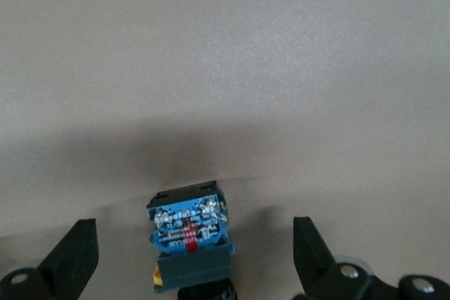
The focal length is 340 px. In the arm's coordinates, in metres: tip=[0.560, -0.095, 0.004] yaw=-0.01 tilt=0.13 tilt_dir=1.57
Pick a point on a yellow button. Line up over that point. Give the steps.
Yellow button: pixel (158, 277)
Going straight down, the gripper lands at: (195, 224)
Offset right in the image ≈ -0.017 m
Offset up in the image ≈ -0.023 m
Image right, in the arm's axes = (cos(yaw), sin(yaw)) = (cos(-0.01), sin(-0.01)) = (1.000, -0.010)
Image up, in the arm's axes = (-sin(yaw), cos(yaw)) = (0.010, 1.000)
Move = offset right × image right + offset up × image up = -0.017 × (1.000, -0.010) + (-0.023) × (0.010, 1.000) = (-0.017, -0.023) m
Goal = tip + move = (0.560, -0.095) + (-0.017, -0.023) = (0.543, -0.118) m
Length of the move = √((-0.017)² + (-0.023)²) = 0.029 m
Lined up before the move (within 0.02 m)? 0.029 ≥ 0.02, so no
